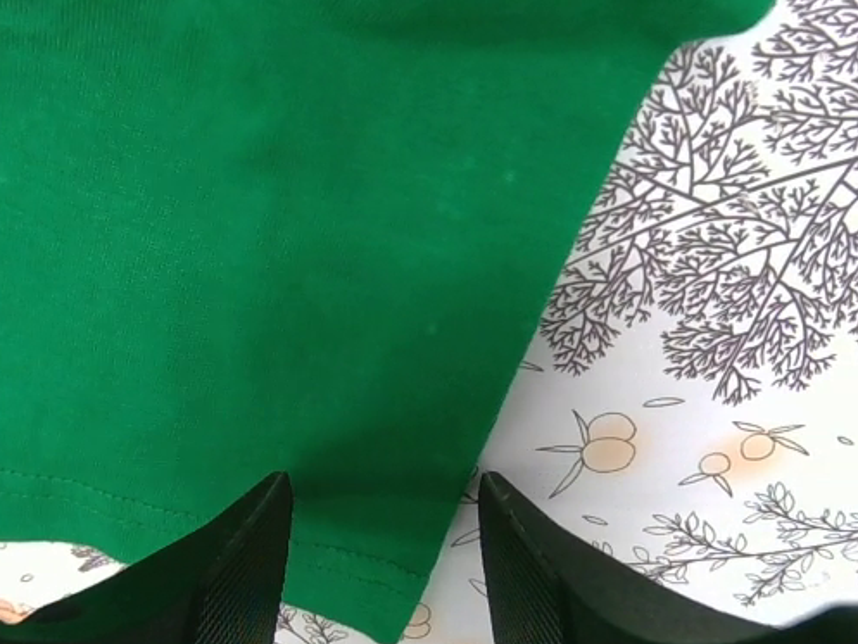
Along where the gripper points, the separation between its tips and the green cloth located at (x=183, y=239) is 26 mm.
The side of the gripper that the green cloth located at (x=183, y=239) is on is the left.
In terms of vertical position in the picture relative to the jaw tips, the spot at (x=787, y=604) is further down.
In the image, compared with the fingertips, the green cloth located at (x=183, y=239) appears higher.
